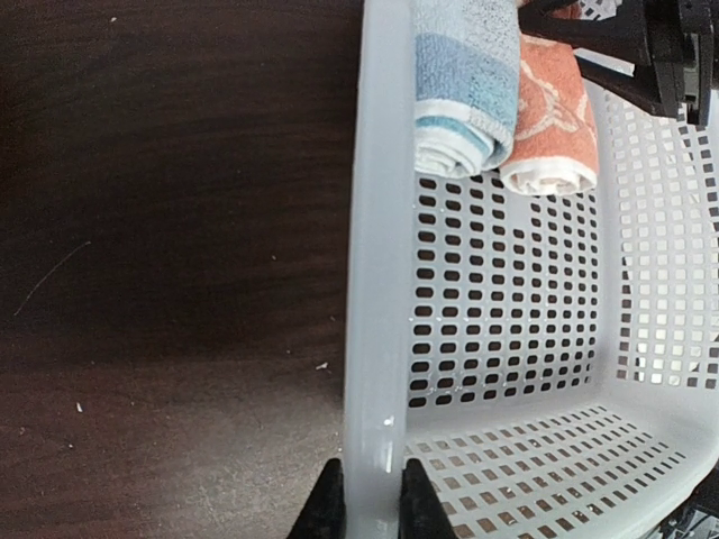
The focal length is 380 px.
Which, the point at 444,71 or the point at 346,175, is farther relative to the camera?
the point at 346,175

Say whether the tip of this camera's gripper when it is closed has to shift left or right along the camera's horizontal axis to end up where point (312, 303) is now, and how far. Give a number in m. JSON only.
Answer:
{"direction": "left", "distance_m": 0.028}

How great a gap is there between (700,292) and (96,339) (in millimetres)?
344

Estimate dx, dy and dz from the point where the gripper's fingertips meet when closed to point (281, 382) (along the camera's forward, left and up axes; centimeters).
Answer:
(7.7, 4.2, 0.5)

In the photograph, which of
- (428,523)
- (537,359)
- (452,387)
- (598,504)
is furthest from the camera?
(537,359)

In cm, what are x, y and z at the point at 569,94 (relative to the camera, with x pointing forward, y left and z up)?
(16.5, -10.6, 9.9)

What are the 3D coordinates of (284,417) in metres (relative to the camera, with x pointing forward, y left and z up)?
(0.169, 0.040, -0.065)

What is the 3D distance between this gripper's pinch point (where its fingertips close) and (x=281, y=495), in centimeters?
10.2

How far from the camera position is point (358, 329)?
0.07 meters

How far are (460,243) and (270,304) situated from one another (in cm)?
10.4

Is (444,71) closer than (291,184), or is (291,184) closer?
(444,71)

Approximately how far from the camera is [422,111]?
0.436 ft

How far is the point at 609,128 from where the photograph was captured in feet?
0.78

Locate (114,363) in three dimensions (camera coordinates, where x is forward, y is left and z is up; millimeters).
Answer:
(142, 115, -37)

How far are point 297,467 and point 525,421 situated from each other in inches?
5.15

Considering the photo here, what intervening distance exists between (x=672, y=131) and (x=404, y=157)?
253mm

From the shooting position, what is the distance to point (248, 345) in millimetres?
165

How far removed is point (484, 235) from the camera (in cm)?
20.6

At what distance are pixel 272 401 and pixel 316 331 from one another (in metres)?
0.04

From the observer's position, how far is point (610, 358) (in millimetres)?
236

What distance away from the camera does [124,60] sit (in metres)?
0.14

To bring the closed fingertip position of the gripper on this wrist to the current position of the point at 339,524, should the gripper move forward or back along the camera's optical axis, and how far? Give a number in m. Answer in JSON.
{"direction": "back", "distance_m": 0.028}

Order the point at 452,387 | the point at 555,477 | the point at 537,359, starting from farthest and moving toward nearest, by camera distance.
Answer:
the point at 537,359, the point at 452,387, the point at 555,477

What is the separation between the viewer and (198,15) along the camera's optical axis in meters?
0.16

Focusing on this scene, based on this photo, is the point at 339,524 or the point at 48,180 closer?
the point at 339,524

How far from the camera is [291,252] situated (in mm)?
174

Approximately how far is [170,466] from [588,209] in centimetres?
30.5
